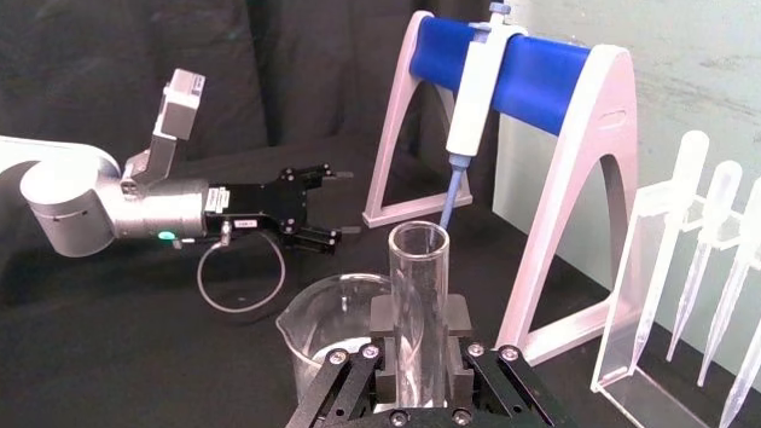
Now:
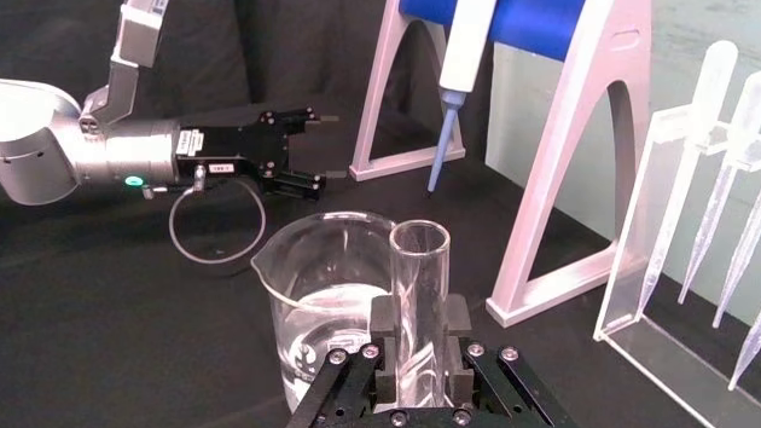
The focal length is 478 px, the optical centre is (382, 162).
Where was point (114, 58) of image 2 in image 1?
[155, 132]
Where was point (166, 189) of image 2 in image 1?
[193, 240]
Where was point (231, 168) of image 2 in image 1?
[254, 224]
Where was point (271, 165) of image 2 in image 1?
[291, 221]
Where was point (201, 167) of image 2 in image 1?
[227, 223]
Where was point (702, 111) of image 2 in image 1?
[681, 187]
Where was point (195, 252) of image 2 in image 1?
[219, 299]
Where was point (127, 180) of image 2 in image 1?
[160, 235]
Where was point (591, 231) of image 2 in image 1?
[591, 280]
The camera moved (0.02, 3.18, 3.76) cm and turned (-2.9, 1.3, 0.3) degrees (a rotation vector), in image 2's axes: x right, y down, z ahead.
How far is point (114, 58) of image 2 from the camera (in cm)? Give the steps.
In image 1: (155, 132)
Lens distortion: small
Without the rotation = (155, 132) rotated by (2.9, -1.3, -0.3) degrees = (140, 108)
Shift in y = 108 − 58 = 50 px
Pixels from centre = 108 − 162 = -54 px
Depth = (focal length × move down − pixels from centre × move ahead) ÷ shift = (478 × 3.18 − (-54) × 3.76) ÷ 50 = (1520.04 − (-203.04)) ÷ 50 = 1723.08 ÷ 50 = 34.5 cm
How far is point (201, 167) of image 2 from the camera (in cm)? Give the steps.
In image 1: (227, 223)
Lens distortion: small
Without the rotation = (227, 223) rotated by (2.9, -1.3, -0.3) degrees = (216, 200)
Shift in y = 200 − 167 = 33 px
Pixels from centre = 200 − 162 = 38 px
Depth = (focal length × move down − pixels from centre × move ahead) ÷ shift = (478 × 3.18 − 38 × 3.76) ÷ 33 = (1520.04 − 142.88) ÷ 33 = 1377.16 ÷ 33 = 41.7 cm
